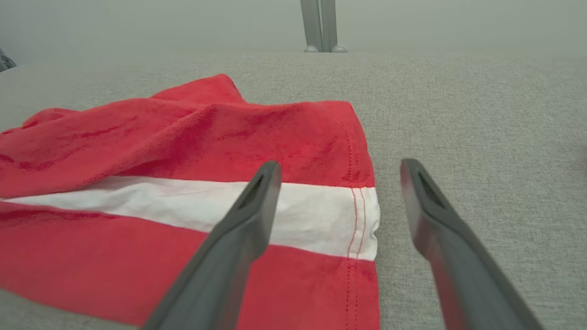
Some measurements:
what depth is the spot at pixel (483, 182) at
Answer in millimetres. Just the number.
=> 207
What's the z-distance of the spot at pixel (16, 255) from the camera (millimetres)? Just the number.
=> 207
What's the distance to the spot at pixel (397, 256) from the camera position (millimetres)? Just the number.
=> 184
